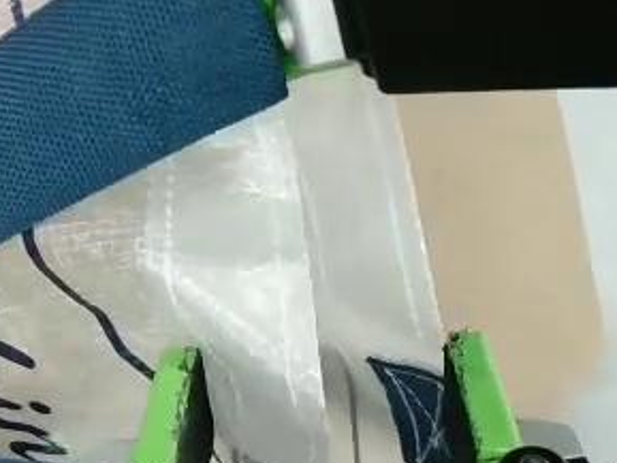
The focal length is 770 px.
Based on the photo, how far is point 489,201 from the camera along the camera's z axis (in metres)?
0.680

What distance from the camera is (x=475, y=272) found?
26.04 inches

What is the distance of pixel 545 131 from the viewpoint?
75.9 centimetres

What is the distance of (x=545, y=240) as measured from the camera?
2.459ft

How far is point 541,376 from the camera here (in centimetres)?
73.4

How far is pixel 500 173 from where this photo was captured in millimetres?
697
